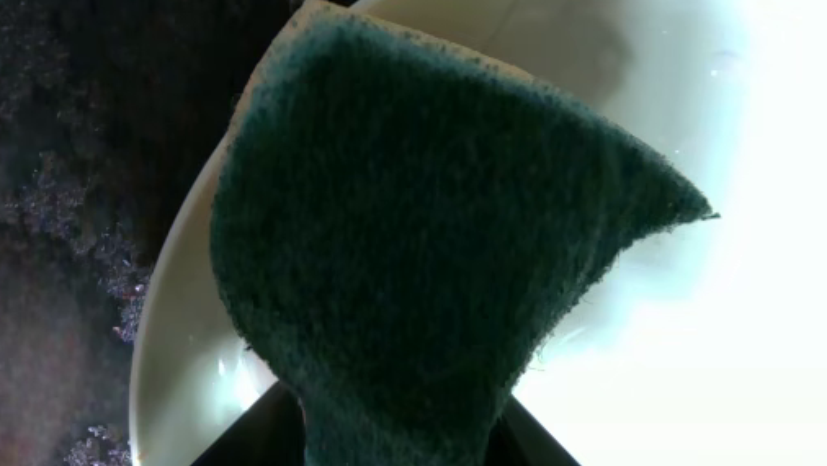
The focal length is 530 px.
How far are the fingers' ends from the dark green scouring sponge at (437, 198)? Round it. Roughly 5 cm.
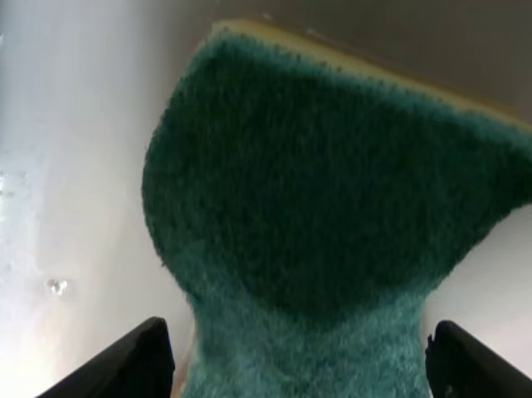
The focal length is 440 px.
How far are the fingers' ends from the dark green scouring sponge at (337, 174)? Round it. Roughly 4 cm.
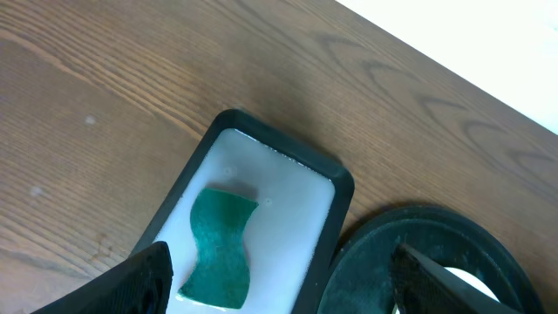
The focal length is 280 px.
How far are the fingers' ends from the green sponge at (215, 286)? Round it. Roughly 22 cm.
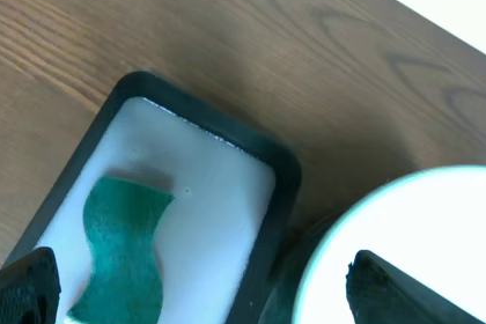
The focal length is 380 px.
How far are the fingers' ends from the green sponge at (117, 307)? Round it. Roughly 22 cm.
